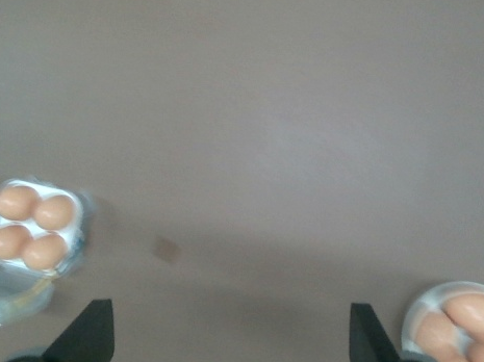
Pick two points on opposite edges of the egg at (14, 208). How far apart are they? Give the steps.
Real size ≈ 3.7 cm
Opposite edges: (14, 220), (16, 187)
Size in the image = √((16 − 14)² + (220 − 187)²) = 33 px
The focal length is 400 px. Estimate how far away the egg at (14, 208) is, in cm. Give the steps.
Distance = focal length × real size ÷ size in the image = 400 × 3.7 ÷ 33 = 44.8 cm
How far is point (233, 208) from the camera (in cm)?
46.6
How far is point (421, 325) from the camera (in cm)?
39.5
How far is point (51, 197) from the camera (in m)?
0.460
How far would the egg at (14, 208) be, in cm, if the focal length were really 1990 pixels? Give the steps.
Distance = focal length × real size ÷ size in the image = 1990 × 3.7 ÷ 33 = 223.1 cm
